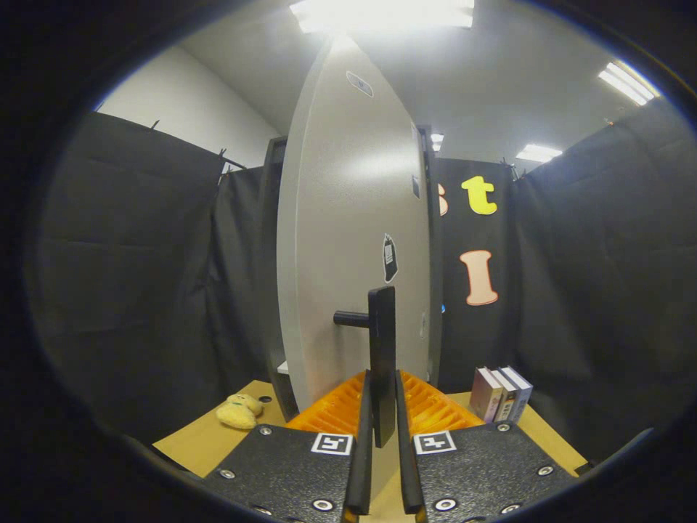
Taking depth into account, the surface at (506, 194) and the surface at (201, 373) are 81 inches apart.
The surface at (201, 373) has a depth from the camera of 37 inches.
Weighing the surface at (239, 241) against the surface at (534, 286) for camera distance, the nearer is the surface at (534, 286).
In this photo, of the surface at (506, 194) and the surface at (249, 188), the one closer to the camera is the surface at (506, 194).
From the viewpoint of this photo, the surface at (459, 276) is 43 inches away.
